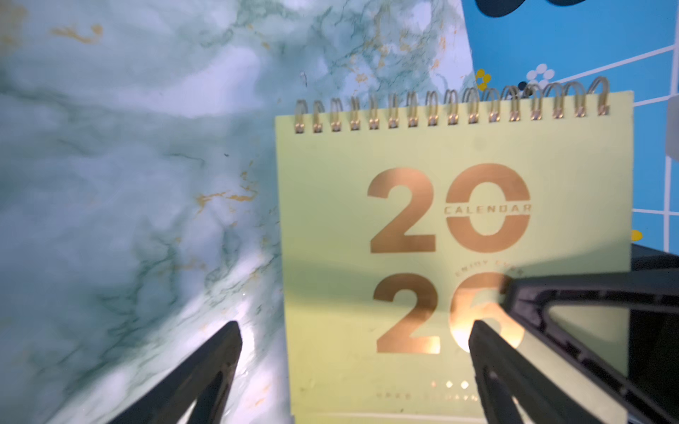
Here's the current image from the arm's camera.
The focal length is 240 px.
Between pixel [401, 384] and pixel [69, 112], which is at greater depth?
pixel [401, 384]
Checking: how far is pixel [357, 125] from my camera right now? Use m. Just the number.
0.104
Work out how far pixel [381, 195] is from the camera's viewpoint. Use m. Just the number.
0.106
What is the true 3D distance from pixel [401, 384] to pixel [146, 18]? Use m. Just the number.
0.186
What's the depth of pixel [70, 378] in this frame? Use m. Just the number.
0.084
